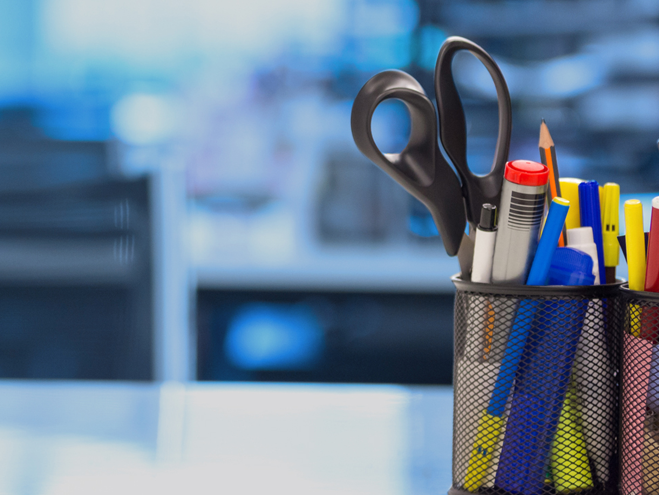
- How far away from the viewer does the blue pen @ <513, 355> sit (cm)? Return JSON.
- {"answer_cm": 67.8}
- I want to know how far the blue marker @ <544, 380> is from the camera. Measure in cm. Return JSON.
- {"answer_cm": 67.5}
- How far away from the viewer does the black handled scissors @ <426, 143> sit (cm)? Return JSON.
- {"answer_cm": 69.0}
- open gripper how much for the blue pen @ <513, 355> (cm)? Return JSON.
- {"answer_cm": 1.0}
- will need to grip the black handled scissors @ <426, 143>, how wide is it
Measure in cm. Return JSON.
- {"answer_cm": 6.7}
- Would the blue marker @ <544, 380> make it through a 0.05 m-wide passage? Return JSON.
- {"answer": true}
